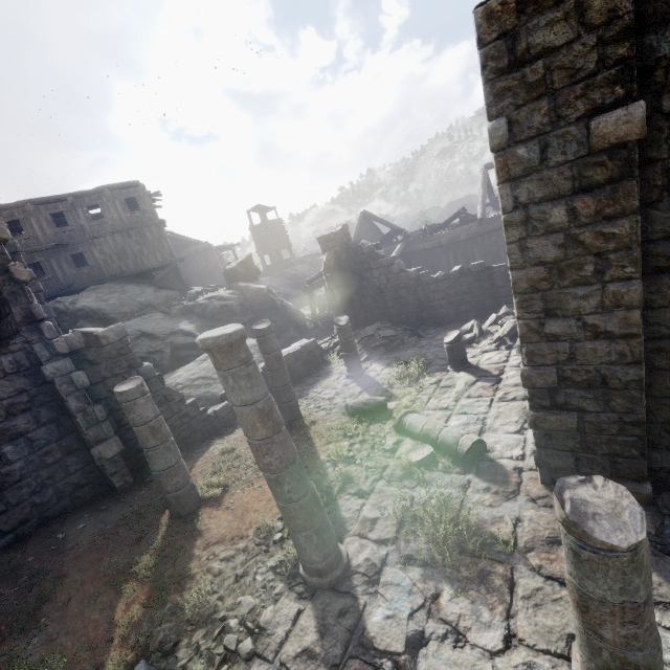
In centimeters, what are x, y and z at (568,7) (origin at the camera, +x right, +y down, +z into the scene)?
(227, -317, 324)

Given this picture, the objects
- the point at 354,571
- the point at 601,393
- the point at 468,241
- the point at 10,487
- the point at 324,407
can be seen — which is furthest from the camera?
the point at 468,241

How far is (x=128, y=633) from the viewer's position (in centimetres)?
468

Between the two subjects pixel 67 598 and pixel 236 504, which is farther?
pixel 236 504

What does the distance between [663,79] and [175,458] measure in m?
8.84

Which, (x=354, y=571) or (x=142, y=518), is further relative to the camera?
(x=142, y=518)

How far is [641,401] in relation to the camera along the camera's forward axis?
167 inches

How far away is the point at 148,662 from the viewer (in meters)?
4.36

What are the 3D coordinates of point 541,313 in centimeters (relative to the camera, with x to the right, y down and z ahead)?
(273, -28, 443)

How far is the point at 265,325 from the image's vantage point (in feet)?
30.0

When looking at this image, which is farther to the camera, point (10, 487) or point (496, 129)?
point (10, 487)

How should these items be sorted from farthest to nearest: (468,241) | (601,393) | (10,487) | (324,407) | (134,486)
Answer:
(468,241) > (324,407) > (134,486) > (10,487) > (601,393)

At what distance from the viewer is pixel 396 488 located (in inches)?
250

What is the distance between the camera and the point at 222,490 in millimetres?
7285

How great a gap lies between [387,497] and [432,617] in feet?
7.04

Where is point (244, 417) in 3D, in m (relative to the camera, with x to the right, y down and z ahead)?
(-1.13, 1.03, 4.19)

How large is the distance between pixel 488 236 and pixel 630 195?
16.9 metres

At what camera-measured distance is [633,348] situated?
4.05 m

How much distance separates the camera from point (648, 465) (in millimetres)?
4801

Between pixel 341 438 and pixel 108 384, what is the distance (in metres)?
5.94

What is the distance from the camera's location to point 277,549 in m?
5.64

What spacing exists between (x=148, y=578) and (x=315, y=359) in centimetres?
996

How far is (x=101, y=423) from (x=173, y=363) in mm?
10341
